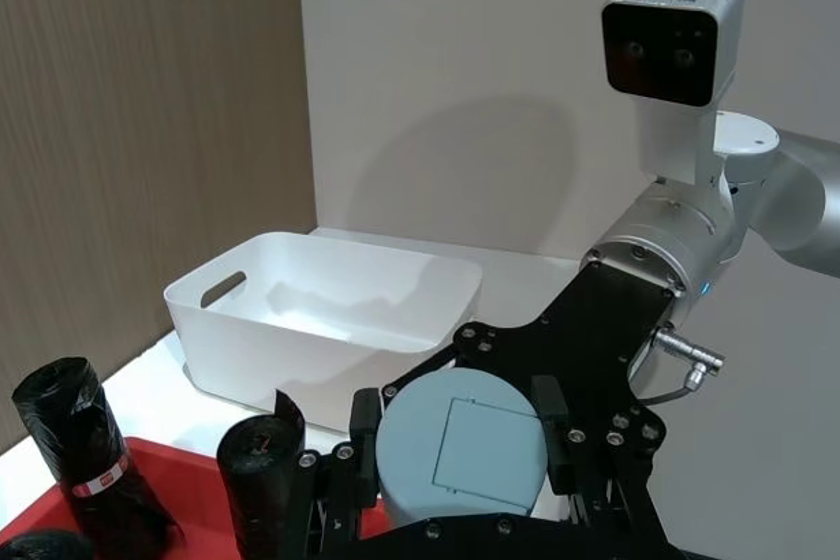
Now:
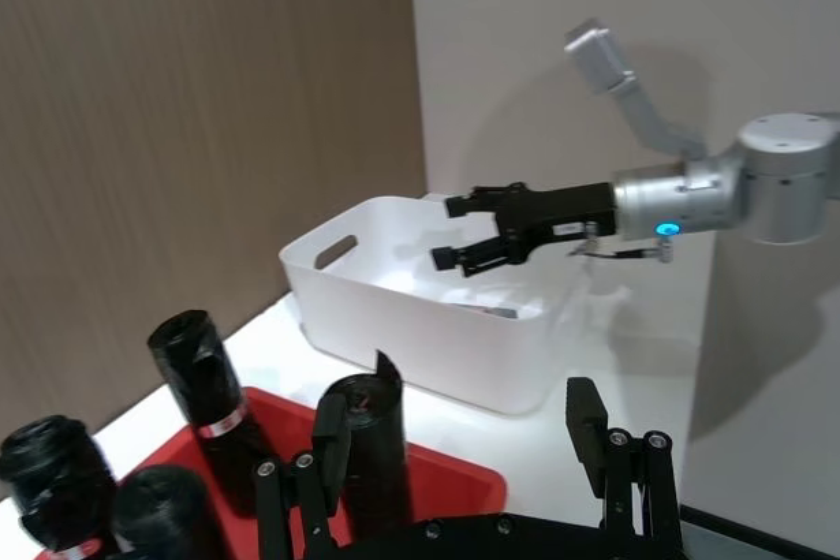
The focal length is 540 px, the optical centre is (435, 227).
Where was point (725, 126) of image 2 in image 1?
[592, 168]
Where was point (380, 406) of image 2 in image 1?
[281, 447]
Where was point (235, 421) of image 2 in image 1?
[116, 475]
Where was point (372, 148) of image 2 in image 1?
[261, 181]
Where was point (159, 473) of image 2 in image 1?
[35, 539]
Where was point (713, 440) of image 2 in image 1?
hidden
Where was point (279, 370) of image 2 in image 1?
[160, 417]
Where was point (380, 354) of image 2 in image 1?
[279, 394]
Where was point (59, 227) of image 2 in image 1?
out of view
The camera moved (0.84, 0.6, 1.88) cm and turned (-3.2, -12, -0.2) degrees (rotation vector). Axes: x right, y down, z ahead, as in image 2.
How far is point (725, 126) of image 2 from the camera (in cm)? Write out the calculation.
In image 1: (592, 168)
Lens distortion: small
With the camera's turn undone = (592, 168) rotated by (3.2, 12, 0.2) degrees = (727, 131)
Parallax in y = 131 − 126 = 5 px, too small to triangulate
Estimated depth ≈ 73.7 cm
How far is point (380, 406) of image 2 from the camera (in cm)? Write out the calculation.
In image 1: (281, 447)
Lens distortion: small
With the camera's turn undone = (281, 447) rotated by (3.2, 12, 0.2) degrees = (399, 405)
Parallax in x = 399 − 380 = 19 px
Pixels from centre = 399 − 435 = -36 px
Depth = (focal length × move right − pixels from centre × move ahead) ÷ parallax = (540 × 0.84 − (-36) × 1.88) ÷ 19 = (453.6 − (-67.68)) ÷ 19 = 521.28 ÷ 19 = 27.4 cm
